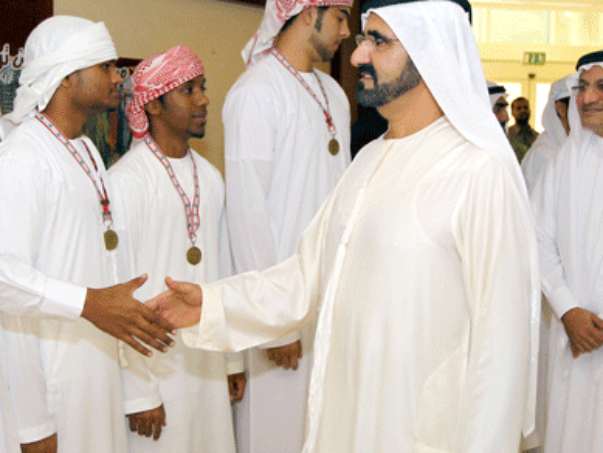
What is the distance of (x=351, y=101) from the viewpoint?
295 inches

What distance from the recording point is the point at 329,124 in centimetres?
395

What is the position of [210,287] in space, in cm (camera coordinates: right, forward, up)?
(-25, 261, -17)

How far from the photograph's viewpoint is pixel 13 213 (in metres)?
2.73

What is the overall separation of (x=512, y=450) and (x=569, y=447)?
158 centimetres

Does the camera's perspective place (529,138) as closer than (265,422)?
No

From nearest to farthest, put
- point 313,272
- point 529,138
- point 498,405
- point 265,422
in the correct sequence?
1. point 498,405
2. point 313,272
3. point 265,422
4. point 529,138

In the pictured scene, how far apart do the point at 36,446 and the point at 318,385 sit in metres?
0.88

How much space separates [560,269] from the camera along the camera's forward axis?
3.79 m

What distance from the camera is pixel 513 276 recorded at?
2.19 meters

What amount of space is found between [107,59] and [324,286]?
1155mm

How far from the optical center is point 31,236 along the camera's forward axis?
108 inches

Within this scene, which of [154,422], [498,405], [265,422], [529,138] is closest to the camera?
[498,405]

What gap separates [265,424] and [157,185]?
1.06 m

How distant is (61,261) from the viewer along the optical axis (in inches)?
112

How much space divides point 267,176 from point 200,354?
2.55 ft

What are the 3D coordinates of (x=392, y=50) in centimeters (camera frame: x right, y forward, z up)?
(23, 243, 44)

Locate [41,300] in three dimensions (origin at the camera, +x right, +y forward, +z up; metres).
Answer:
(-0.68, 2.44, -0.19)

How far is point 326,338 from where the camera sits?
242 centimetres

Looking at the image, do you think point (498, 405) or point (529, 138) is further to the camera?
point (529, 138)

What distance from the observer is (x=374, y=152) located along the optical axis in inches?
101

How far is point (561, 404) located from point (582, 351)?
10.4 inches

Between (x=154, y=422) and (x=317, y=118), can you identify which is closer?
(x=154, y=422)
